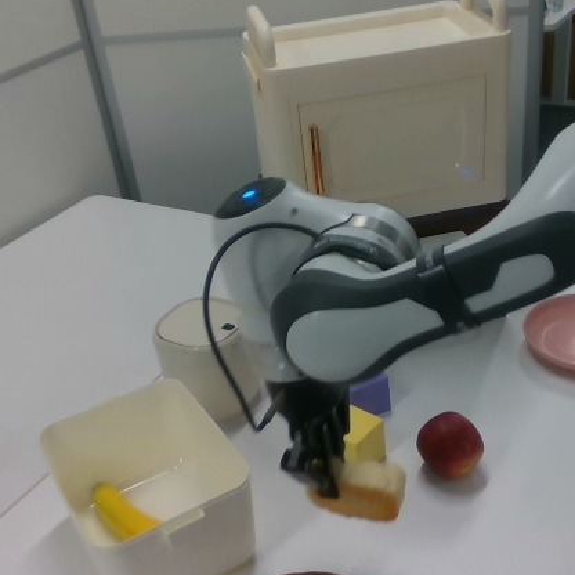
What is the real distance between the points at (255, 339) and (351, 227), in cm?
14.9
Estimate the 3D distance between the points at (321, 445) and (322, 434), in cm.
1.6
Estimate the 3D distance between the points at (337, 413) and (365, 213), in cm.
24.9
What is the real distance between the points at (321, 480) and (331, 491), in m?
0.043
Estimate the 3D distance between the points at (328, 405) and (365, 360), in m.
0.191
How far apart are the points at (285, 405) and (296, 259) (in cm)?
16.6
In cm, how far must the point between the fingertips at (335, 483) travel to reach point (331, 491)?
2.7
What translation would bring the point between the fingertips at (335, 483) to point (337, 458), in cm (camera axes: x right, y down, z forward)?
0.3, -2.8, -0.4
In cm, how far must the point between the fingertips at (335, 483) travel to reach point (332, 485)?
2.9
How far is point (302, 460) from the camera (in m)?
0.822
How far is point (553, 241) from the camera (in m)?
0.579
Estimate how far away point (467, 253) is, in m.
0.597
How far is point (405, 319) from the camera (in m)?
0.623
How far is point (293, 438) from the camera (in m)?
0.839
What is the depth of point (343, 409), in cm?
91.3
